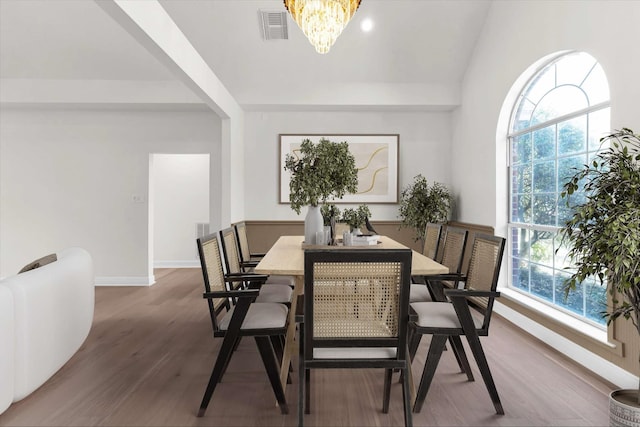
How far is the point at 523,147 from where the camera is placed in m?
4.00

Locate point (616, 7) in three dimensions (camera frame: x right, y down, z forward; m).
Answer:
(1.89, -1.31, 2.53)

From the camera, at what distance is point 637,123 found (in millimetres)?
2395

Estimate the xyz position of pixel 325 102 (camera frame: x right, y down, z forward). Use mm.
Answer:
(72, -1462, 5242)

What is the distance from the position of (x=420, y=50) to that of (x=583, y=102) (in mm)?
2249

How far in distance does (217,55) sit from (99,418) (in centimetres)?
406

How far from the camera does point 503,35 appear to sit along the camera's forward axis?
4.06 meters

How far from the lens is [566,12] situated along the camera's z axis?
304cm

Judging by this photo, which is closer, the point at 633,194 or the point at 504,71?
the point at 633,194

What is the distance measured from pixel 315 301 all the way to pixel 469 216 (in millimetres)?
3721

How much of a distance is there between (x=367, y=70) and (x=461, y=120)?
1.41 metres

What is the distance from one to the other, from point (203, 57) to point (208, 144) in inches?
50.2

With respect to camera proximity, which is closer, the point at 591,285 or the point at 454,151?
the point at 591,285

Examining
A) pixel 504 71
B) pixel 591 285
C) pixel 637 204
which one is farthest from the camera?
pixel 504 71

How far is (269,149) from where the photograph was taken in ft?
18.5

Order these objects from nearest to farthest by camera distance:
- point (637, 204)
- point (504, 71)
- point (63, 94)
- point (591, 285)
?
point (637, 204), point (591, 285), point (504, 71), point (63, 94)

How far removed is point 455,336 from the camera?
2.41 m

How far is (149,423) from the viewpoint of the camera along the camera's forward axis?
2088mm

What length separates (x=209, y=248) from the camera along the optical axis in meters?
2.42

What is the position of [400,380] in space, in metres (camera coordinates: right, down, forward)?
(0.50, 1.04, 2.49)

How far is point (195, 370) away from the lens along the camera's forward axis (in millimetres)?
2775

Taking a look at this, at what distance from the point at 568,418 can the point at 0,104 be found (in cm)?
675

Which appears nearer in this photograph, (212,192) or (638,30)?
(638,30)
